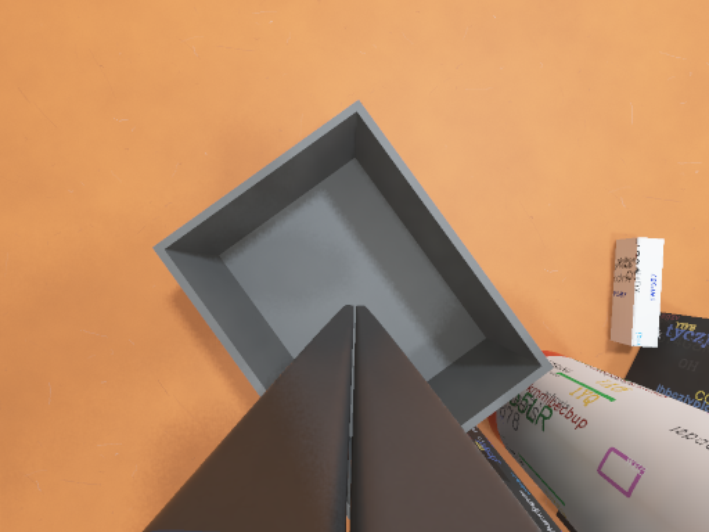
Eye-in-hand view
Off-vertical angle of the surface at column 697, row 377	0 degrees
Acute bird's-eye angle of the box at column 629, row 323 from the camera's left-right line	86 degrees
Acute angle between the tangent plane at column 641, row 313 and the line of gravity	88 degrees
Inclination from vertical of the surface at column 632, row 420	0 degrees
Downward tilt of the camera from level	89 degrees
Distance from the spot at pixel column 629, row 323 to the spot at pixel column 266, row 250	22.2 centimetres
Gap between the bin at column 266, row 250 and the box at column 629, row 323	7.5 centimetres
